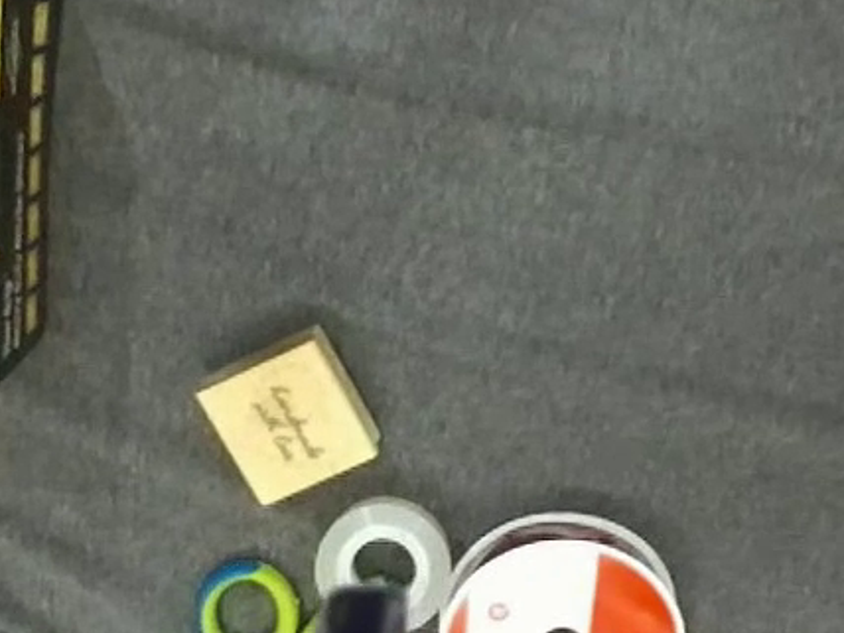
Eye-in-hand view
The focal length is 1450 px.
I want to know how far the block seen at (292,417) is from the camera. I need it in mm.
~530 millimeters
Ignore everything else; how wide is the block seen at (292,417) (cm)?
~5.5 centimeters
